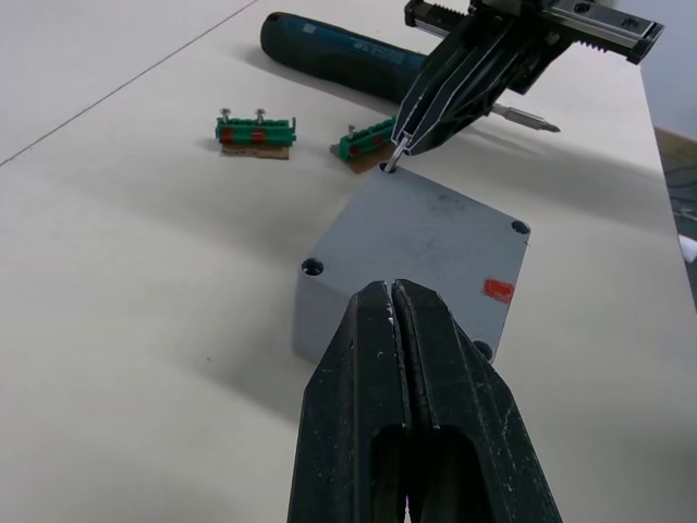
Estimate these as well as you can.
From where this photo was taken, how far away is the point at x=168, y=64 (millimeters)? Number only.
312
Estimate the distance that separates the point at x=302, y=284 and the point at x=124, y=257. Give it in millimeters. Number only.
103
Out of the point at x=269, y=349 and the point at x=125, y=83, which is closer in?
point at x=269, y=349
